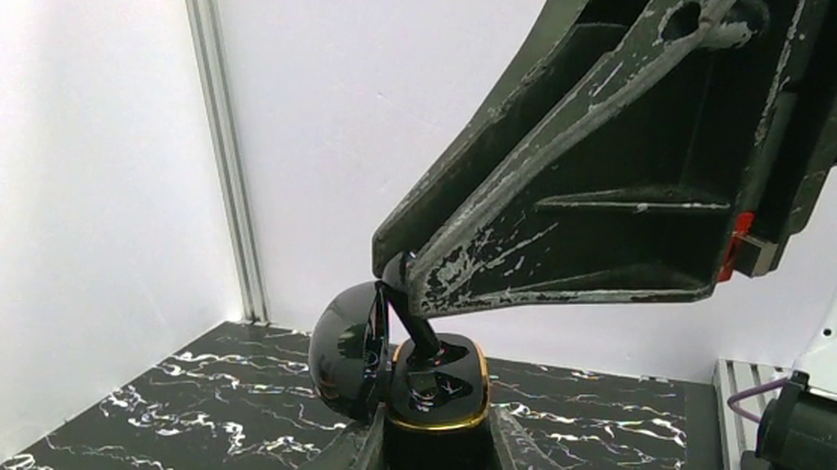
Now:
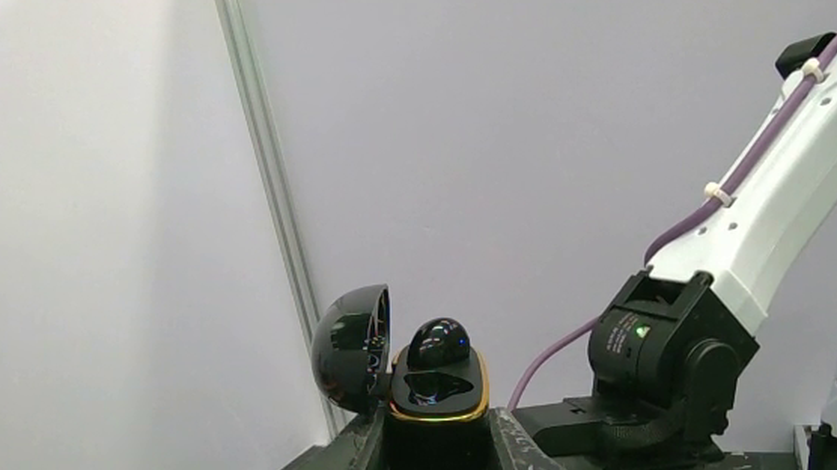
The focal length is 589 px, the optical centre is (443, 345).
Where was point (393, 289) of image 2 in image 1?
[333, 164]
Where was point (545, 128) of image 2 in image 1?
[531, 3]
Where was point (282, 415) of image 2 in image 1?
[194, 288]
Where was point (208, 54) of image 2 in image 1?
out of view
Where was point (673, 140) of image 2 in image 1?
hidden
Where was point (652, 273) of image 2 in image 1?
hidden
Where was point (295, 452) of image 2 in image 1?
[207, 330]
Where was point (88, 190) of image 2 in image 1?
out of view
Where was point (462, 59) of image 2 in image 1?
out of view
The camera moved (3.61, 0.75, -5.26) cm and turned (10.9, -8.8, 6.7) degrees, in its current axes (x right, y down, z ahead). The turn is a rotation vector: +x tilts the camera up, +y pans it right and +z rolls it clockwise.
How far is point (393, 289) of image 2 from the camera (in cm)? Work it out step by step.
In image 1: (333, 164)
Lens distortion: small
With the camera's turn undone = (333, 164) rotated by (-10.9, 8.8, -6.7) degrees = (414, 291)
Parallax in x = 414 - 393 = 21 px
Pixels from centre = 414 - 443 = -29 px
Depth = (focal length * move right - pixels from centre * move ahead) / parallax = (589 * 3.61 - (-29) * (-5.26)) / 21 = (2126.29 - 152.54) / 21 = 1973.75 / 21 = 94.0 cm
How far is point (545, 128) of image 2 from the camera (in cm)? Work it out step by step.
In image 1: (531, 3)
Lens distortion: small
With the camera's turn undone = (531, 3) rotated by (-10.9, 8.8, -6.7) degrees = (582, 120)
Parallax in x = 582 - 545 = 37 px
Pixels from centre = 582 - 443 = 139 px
Depth = (focal length * move right - pixels from centre * move ahead) / parallax = (589 * 3.61 - 139 * (-5.26)) / 37 = (2126.29 - (-731.14)) / 37 = 2857.43 / 37 = 77.2 cm
